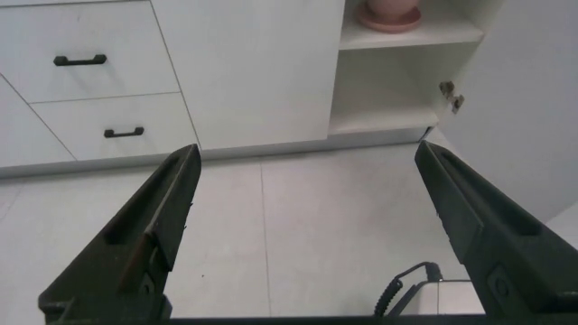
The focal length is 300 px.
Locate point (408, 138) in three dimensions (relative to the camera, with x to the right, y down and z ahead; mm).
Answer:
(413, -97, 990)

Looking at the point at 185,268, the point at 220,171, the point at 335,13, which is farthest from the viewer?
the point at 220,171

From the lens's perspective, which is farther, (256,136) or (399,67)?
(399,67)

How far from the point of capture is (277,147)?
3.117 ft

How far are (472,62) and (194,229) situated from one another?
85.6 cm

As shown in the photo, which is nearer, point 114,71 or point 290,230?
point 114,71

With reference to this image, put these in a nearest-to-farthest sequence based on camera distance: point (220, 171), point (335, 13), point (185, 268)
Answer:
point (335, 13) → point (185, 268) → point (220, 171)

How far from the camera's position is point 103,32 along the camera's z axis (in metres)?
0.576

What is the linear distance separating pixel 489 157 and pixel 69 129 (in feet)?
3.585

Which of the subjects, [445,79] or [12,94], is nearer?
[12,94]

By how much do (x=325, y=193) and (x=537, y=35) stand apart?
0.601m

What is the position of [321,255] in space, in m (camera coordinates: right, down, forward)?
(0.090, 0.230, 0.767)

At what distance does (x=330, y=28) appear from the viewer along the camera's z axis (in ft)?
2.029

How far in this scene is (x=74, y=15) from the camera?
0.547 m

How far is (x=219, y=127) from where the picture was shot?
0.803m

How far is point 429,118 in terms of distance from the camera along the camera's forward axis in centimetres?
88.7

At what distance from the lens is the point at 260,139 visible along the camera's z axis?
33.50 inches

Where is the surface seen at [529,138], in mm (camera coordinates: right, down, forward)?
(531, -63, 628)

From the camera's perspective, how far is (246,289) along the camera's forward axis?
0.716 m

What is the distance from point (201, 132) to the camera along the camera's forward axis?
0.809m

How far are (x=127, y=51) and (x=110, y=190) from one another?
18.53 inches

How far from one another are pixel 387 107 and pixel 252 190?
49.3 centimetres

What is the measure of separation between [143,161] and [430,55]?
3.134ft
